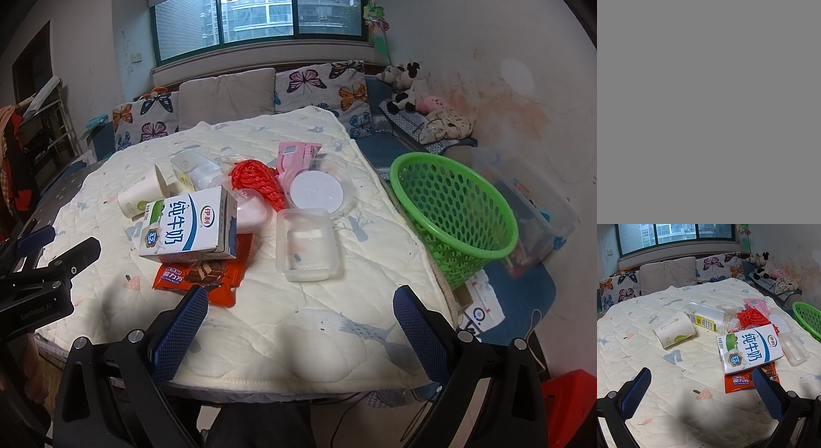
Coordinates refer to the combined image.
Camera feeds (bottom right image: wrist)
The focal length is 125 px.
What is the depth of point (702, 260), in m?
1.124
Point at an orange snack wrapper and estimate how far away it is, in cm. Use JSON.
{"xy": [738, 383], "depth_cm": 19.7}
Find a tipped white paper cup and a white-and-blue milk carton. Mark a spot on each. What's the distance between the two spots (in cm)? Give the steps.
Tipped white paper cup: at (675, 332), depth ≈ 27.6 cm
White-and-blue milk carton: at (749, 349), depth ≈ 18.9 cm
Gap across the image ≈ 13.7 cm
Depth gap = 27.6 - 18.9 = 8.7 cm
Distance = √(gap across the image² + depth gap²) = √(13.7² + 8.7²) = 16.2 cm
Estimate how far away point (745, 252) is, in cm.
156.1
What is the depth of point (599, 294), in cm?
104.5
